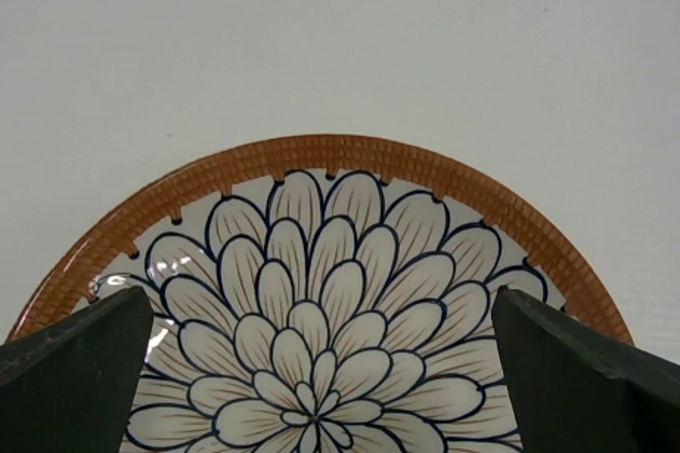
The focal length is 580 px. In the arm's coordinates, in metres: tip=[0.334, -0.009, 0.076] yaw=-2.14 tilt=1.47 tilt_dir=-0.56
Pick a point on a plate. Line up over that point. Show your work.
Plate: at (323, 433)
Going straight down, the gripper lands at: (333, 390)
Error right in the picture ~ -0.004 m
Error up in the picture ~ -0.014 m
Picture right, in the arm's axes = (cos(yaw), sin(yaw)) = (cos(-2.14), sin(-2.14)) = (-0.539, -0.842)
Picture up, in the arm's axes = (-sin(yaw), cos(yaw)) = (0.842, -0.539)
Move = error right * picture right + error up * picture up = -0.004 * (-0.539, -0.842) + (-0.014) * (0.842, -0.539) = (-0.010, 0.011) m
Goal = tip + move = (0.334, -0.009) + (-0.010, 0.011) = (0.324, 0.002) m
Length of the move = sqrt((-0.010)**2 + 0.011**2) = 0.015 m
Lined up already (within 0.02 m)? 0.015 < 0.02, so yes
